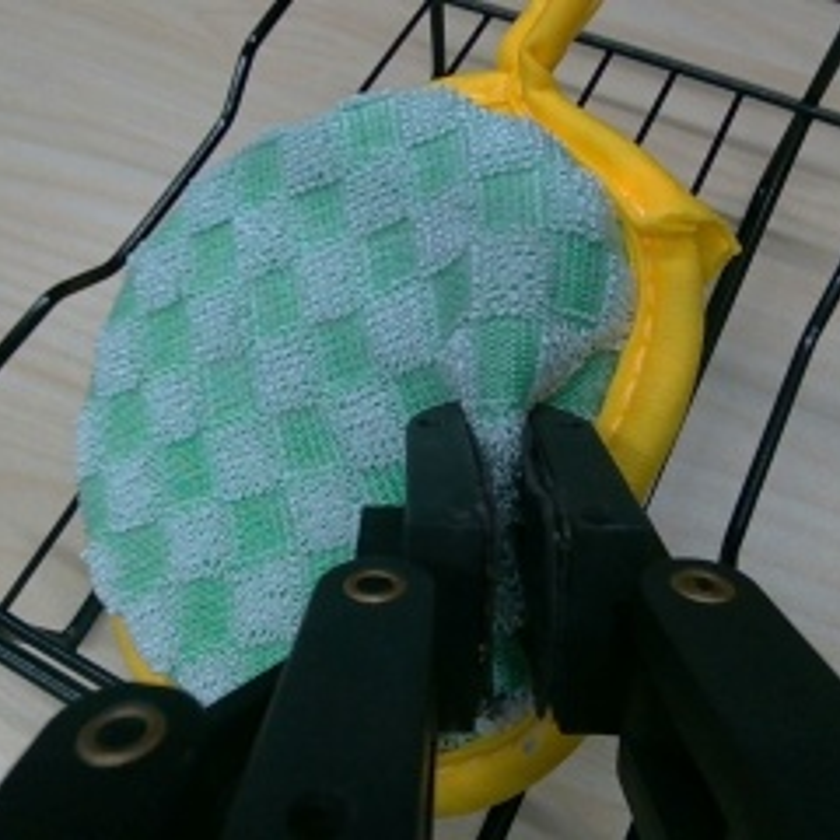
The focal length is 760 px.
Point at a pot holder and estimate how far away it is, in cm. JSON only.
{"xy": [439, 250], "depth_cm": 11.4}
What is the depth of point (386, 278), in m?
0.119
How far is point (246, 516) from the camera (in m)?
0.120
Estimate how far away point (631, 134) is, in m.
0.236
